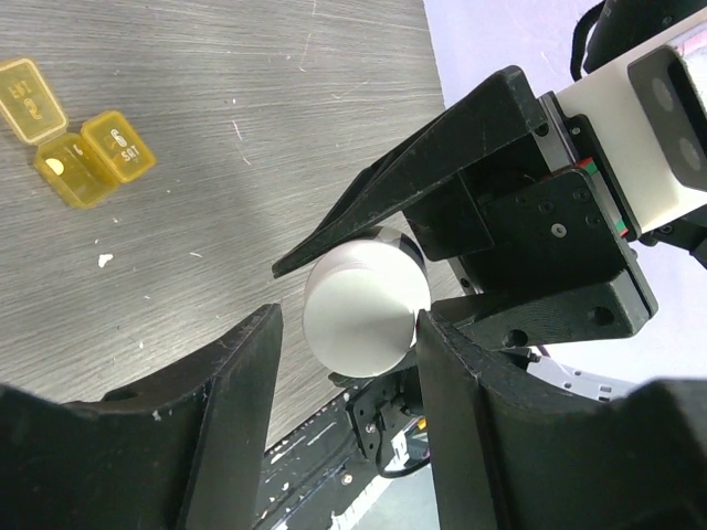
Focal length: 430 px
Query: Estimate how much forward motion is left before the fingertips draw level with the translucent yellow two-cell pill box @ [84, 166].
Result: 13.1 centimetres
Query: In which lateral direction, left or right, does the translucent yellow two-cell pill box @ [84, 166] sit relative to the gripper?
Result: Left
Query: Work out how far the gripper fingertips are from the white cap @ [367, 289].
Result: 1.3 centimetres
